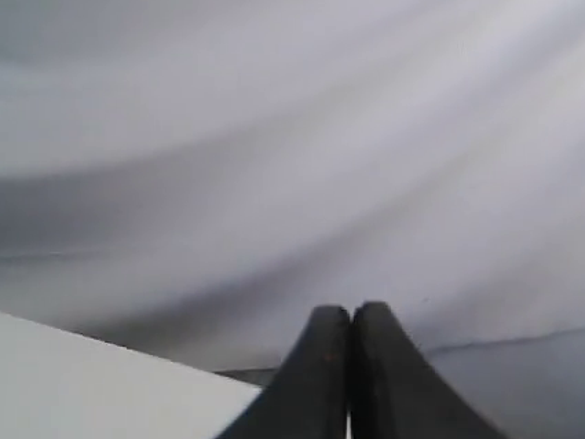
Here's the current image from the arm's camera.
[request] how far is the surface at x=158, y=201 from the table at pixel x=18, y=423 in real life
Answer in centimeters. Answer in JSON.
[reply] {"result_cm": 42.6}
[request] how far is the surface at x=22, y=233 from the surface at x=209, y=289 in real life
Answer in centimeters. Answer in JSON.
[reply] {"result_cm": 26.4}
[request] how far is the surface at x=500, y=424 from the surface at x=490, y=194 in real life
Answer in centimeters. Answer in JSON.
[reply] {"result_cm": 34.3}
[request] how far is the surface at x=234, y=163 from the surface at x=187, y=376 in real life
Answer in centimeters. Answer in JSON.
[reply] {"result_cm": 32.2}
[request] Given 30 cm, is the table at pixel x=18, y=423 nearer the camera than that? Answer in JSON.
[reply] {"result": false}
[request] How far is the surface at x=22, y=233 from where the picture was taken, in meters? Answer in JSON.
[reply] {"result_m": 0.964}
